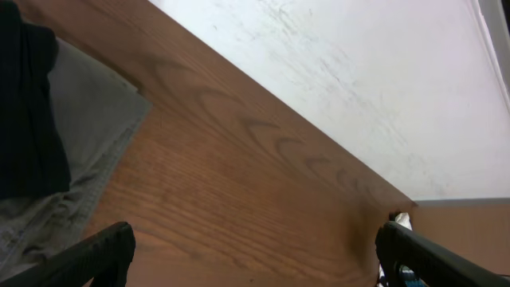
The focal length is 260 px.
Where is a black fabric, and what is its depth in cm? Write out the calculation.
Position in the image: (34, 167)
Edge pixels: (35, 25), (35, 196)
Size in pixels = 196 - 25 = 171 px
Physical size ≈ 16.1 cm
Depth = focal length × physical size / size in pixels = 260 × 16.1 / 171 = 24.5 cm
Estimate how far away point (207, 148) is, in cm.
43.0
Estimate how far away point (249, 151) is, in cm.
49.2
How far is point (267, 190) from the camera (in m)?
0.506
